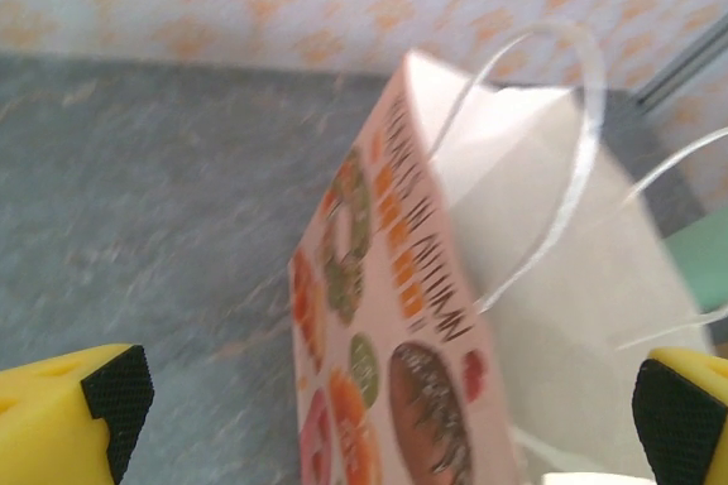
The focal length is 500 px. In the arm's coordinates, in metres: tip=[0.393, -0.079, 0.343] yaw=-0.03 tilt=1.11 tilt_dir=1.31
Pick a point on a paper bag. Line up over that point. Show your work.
Paper bag: pixel (401, 392)
Where the gripper would land: below the image
Gap right in the image ≈ 0.064 m
Gap up in the image ≈ 0.030 m
Image right, in the arm's axes = (cos(yaw), sin(yaw)) = (cos(-0.03), sin(-0.03)) = (1.000, -0.030)
Image up, in the arm's axes = (-sin(yaw), cos(yaw)) = (0.030, 1.000)
Move = gap right · image right + gap up · image up = 0.064 · (1.000, -0.030) + 0.030 · (0.030, 1.000) = (0.065, 0.028) m
Goal = tip + move = (0.393, -0.079) + (0.065, 0.028) = (0.458, -0.051) m
Length of the move = √(0.065² + 0.028²) = 0.071 m
Already lined up (within 0.02 m)? 0.071 ≥ 0.02, so no
